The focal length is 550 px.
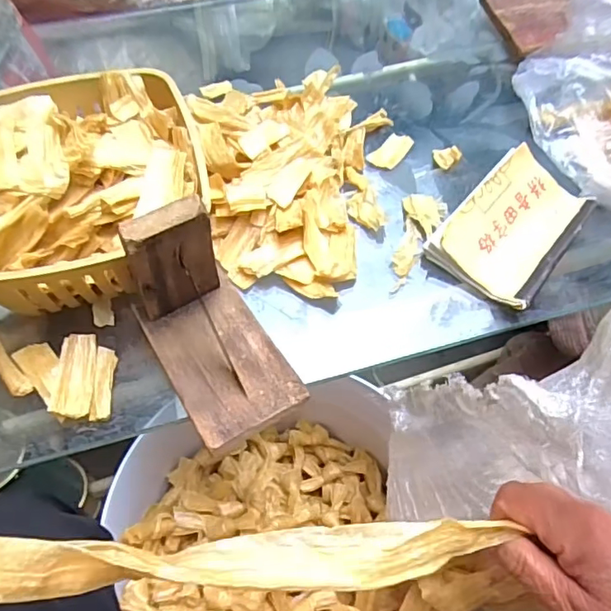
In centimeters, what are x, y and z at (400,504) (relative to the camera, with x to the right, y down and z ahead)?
(7.2, 15.2, 42.1)

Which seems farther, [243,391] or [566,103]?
[566,103]

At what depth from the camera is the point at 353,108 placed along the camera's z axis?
1.811 ft

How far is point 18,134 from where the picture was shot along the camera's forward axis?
0.412 m

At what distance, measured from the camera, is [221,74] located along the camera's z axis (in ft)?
3.683

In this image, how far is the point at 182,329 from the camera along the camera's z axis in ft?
1.340

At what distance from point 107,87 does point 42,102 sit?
0.052m

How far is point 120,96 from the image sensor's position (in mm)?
457

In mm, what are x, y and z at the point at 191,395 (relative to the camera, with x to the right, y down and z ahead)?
(-79, 62, 382)

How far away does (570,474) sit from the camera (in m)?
0.260

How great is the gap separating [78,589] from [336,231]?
322 mm

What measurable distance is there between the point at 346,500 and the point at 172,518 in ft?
0.596

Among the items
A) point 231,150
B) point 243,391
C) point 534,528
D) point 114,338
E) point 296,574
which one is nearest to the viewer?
point 296,574

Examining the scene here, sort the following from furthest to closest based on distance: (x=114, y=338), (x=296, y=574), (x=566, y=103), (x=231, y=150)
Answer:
(x=566, y=103) > (x=231, y=150) > (x=114, y=338) > (x=296, y=574)

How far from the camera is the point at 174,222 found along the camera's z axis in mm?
333

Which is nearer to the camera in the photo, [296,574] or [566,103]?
[296,574]

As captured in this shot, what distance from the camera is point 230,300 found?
42.1 cm

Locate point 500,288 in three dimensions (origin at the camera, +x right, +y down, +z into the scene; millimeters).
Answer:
(155, -13, 440)

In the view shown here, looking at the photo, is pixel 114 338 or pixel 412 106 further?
pixel 412 106

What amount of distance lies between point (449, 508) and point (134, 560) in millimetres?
233

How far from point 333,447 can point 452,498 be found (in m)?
0.259

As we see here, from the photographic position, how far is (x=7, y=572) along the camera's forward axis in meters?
0.213

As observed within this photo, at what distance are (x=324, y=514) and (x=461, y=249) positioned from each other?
0.953 feet
